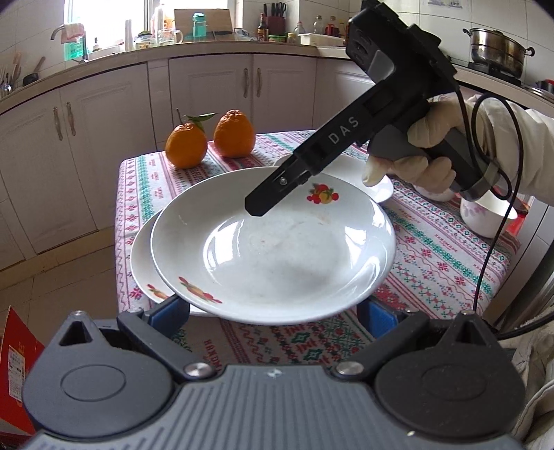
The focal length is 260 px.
From this vantage point, how far off is the tabletop at x=432, y=256, in centimetres?
27.0 cm.

Please estimate how far the tabletop at x=432, y=256 lies from the white bowl at x=485, y=217. Give it in centimetres.
11.9 cm.

The spot at pixel x=333, y=19 is less than 270 cm from camera, true? True or false?
True.

Can you tell me which is farther away, the white bowl at x=485, y=217 or the spot at pixel x=130, y=163?
The spot at pixel x=130, y=163.

Taking depth into account, what's the distance between the spot at pixel x=86, y=234 and the spot at pixel x=333, y=19, in centimetres?
183.5 cm.

